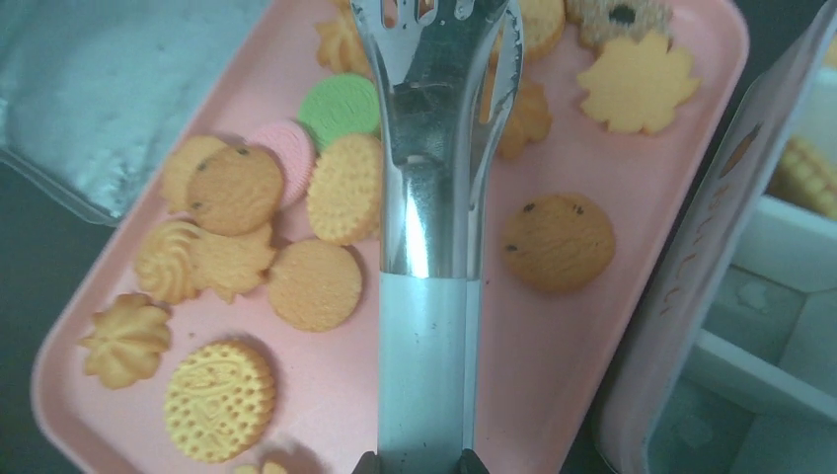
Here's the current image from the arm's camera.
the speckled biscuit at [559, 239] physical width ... 4.3 cm.
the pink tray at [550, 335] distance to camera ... 16.6 cm.
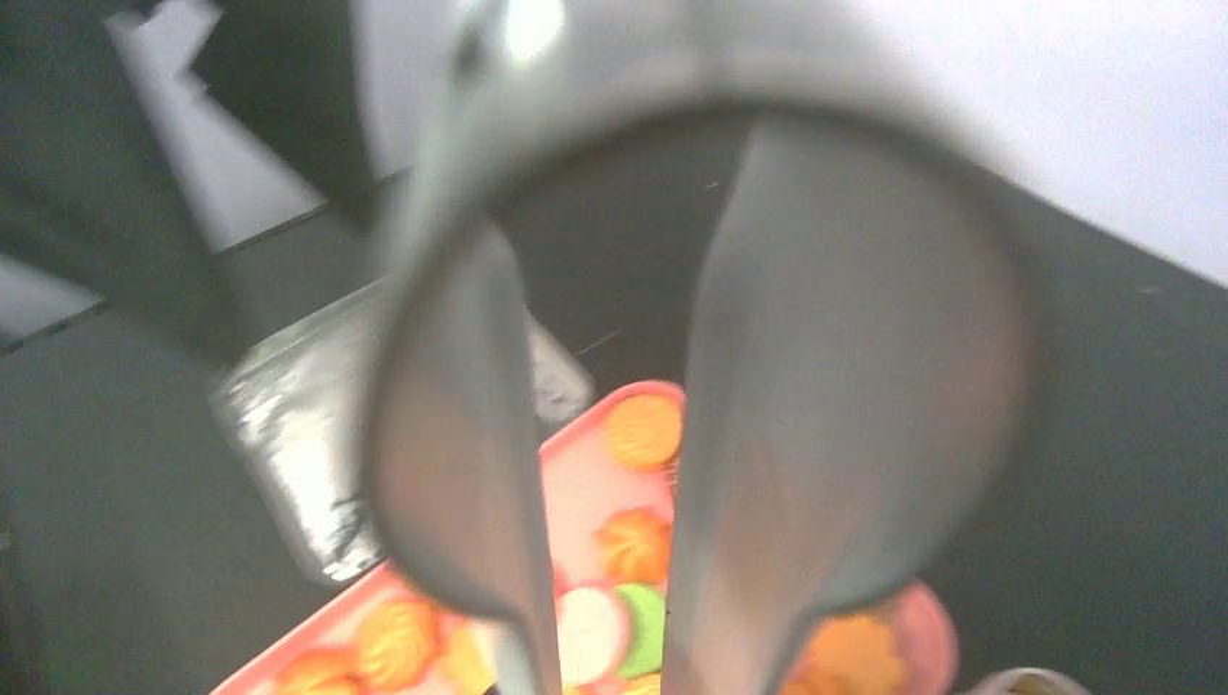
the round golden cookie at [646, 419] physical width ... 4.3 cm.
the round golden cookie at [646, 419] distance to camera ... 36.7 cm.
